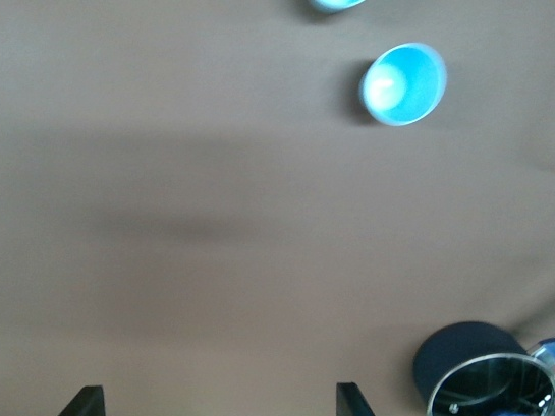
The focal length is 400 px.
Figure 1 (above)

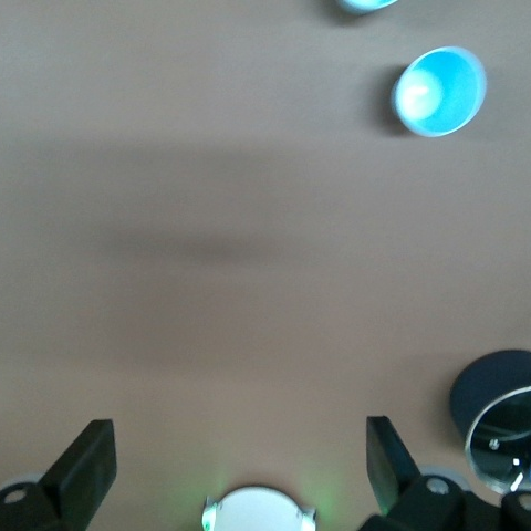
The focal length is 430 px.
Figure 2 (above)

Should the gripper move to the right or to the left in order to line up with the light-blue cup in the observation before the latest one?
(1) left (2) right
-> (2)
